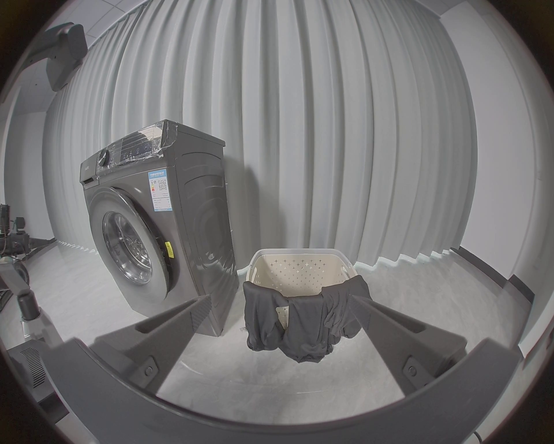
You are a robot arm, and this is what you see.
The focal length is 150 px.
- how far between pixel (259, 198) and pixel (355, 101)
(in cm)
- They're about 82.4 cm apart.
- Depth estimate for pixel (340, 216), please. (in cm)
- Depth: 94.7 cm.
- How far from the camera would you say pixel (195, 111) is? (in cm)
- It's roughly 67.9 cm from the lens.
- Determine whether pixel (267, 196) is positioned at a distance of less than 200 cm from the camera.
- Yes
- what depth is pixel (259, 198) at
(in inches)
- Around 33.2 in.
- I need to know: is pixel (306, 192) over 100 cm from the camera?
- No
